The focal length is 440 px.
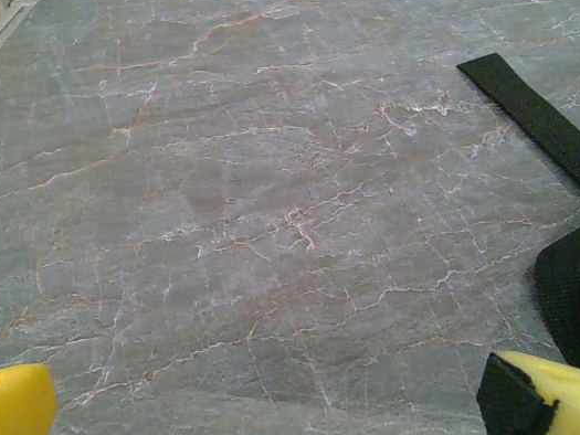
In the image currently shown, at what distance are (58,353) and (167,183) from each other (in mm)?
92

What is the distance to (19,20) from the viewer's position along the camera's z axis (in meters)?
0.324

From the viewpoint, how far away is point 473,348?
0.162m

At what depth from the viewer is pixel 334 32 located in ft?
0.951

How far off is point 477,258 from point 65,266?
178 millimetres

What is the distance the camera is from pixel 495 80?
252mm

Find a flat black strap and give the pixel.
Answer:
(537, 119)

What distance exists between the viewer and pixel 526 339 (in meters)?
0.163

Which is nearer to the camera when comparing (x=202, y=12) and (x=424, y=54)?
(x=424, y=54)

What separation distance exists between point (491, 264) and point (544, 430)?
11.1 cm

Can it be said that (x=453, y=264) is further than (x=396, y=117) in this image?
No

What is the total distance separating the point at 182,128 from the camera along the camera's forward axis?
0.239m

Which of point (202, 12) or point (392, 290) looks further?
point (202, 12)

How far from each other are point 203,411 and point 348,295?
0.070m

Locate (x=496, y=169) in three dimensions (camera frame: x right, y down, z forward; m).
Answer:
(0.098, -0.023, 0.213)

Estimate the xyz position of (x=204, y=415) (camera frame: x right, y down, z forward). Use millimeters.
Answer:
(-30, 69, 150)

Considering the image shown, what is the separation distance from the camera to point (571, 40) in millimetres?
274

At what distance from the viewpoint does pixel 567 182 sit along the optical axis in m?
0.207
